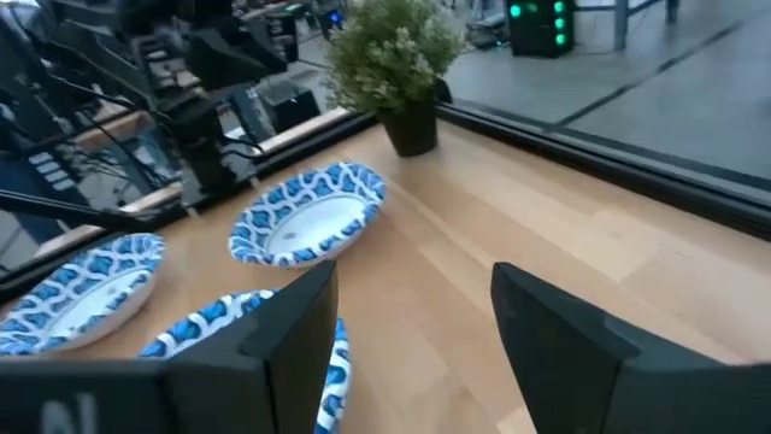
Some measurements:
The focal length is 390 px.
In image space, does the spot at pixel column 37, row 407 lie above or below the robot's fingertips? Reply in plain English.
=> The spot at pixel column 37, row 407 appears below the robot's fingertips in the frame.
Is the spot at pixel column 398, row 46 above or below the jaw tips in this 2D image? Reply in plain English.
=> In the 2D image, the spot at pixel column 398, row 46 is above the jaw tips.
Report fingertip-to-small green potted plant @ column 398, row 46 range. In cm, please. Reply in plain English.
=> The distance from the fingertips to the small green potted plant @ column 398, row 46 is 39 cm.
